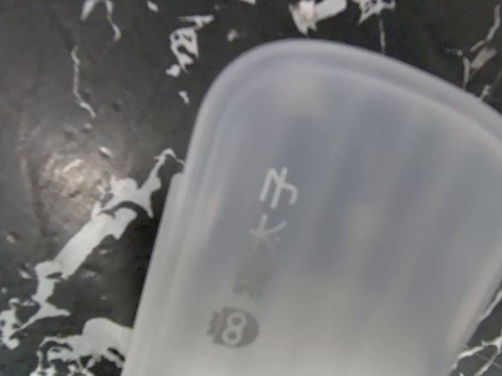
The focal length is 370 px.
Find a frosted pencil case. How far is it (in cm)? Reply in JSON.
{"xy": [337, 188], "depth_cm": 8.6}
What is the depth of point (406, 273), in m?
0.095
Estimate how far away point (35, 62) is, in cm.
7.5
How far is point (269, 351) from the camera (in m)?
0.099
